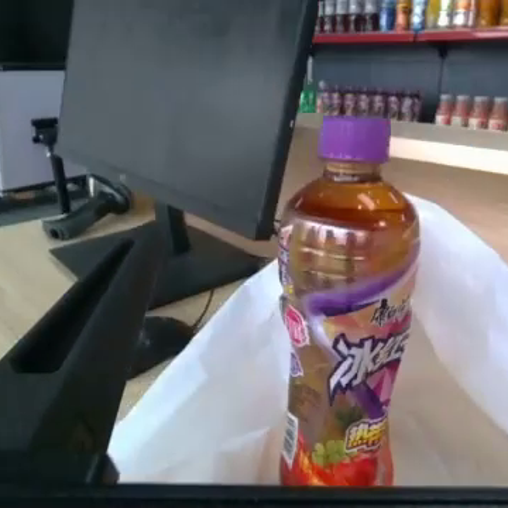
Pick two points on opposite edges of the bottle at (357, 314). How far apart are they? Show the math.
True size ~ 5.9 cm
Opposite edges: (281, 314), (411, 314)
Apparent size = 411 - 281 = 130 px
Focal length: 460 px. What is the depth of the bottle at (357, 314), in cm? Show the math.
Depth = focal length * true size / apparent size = 460 * 5.9 / 130 = 20.9 cm
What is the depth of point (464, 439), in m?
0.285
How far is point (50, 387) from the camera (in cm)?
7.2
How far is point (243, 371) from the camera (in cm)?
26.4
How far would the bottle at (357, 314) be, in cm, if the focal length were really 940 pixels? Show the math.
Depth = focal length * true size / apparent size = 940 * 5.9 / 130 = 42.7 cm
